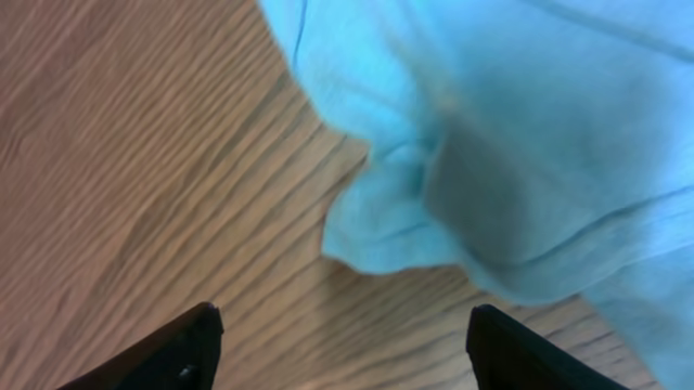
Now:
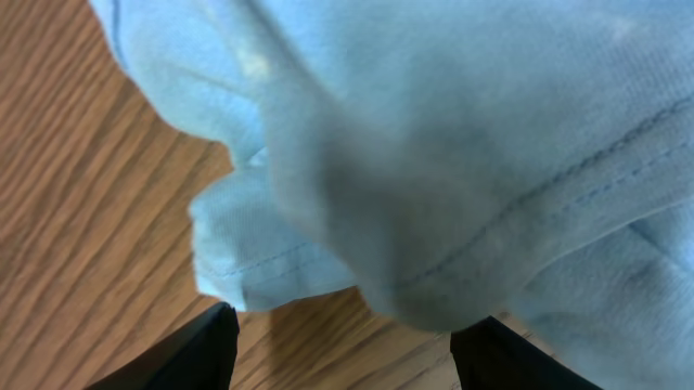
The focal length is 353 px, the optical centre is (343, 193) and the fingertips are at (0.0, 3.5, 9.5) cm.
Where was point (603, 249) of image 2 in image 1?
[674, 257]
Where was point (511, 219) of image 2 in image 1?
[604, 227]
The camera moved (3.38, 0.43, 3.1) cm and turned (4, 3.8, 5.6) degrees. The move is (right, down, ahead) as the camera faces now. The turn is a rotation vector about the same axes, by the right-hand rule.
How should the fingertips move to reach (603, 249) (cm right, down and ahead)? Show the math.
Match in image 1: (674, 257)
Lens distortion: small
Corrected for the turn = (674, 257) rotated by (-4, -3.8, -5.6) degrees = (641, 248)
Shift in x = 641 - 603 = 38 px
Pixels from centre = 641 - 343 = 298 px
Depth = (focal length * move right - pixels from centre * move ahead) / shift = (353 * 3.38 - 298 * 3.1) / 38 = (1193.14 - 923.8) / 38 = 269.34 / 38 = 7.1 cm
Right of the camera = (x - centre x) * depth / focal length = (603 - 343) * 7.1 / 353 = 5.2 cm
Down from the camera = (y - centre y) * depth / focal length = (249 - 193) * 7.1 / 353 = 1.1 cm
Offset = (right, down, depth) - fingertips = (5.2, 1.1, 7.1) - (0.0, 3.5, 9.5) = (5.2, -2.4, -2.4) cm
Between the fingers? no
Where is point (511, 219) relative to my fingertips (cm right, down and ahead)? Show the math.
Match in image 1: (604, 227)
Lens distortion: small
Corrected for the turn = (604, 227) rotated by (-4, -3.8, -5.6) degrees = (574, 226)
Shift in x = 574 - 511 = 63 px
Pixels from centre = 574 - 343 = 231 px
Depth = (focal length * move right - pixels from centre * move ahead) / shift = (353 * 3.38 - 231 * 3.1) / 63 = (1193.14 - 716.1) / 63 = 477.04 / 63 = 7.6 cm
Right of the camera = (x - centre x) * depth / focal length = (511 - 343) * 7.6 / 353 = 3.6 cm
Down from the camera = (y - centre y) * depth / focal length = (219 - 193) * 7.6 / 353 = 0.6 cm
Offset = (right, down, depth) - fingertips = (3.6, 0.6, 7.6) - (0.0, 3.5, 9.5) = (3.6, -2.9, -1.9) cm
Between the fingers? no
